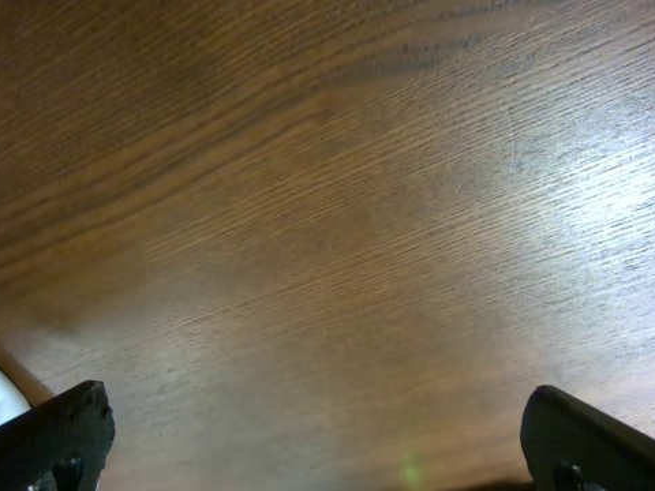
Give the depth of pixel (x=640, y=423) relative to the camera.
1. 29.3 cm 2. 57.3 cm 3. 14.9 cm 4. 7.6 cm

1.

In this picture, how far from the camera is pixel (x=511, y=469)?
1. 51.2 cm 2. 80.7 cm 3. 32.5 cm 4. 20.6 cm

3.

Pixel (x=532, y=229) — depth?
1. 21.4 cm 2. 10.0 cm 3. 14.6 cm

1.

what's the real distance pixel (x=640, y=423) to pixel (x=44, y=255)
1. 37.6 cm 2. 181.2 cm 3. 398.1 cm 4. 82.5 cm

1.

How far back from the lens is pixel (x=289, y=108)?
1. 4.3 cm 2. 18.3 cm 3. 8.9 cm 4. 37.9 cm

2.

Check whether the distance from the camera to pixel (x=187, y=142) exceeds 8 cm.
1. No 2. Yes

2.

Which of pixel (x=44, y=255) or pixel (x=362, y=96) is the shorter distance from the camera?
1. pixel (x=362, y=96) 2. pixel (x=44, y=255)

1.

